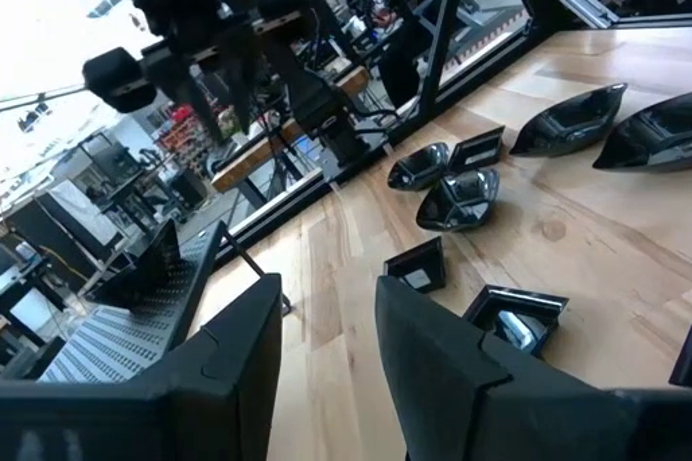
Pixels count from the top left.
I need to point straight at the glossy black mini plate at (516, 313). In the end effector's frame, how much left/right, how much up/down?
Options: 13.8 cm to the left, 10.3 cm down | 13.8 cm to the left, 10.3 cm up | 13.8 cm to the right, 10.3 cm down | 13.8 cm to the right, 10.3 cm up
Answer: 13.8 cm to the right, 10.3 cm down
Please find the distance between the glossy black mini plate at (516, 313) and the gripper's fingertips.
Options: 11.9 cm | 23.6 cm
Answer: 23.6 cm
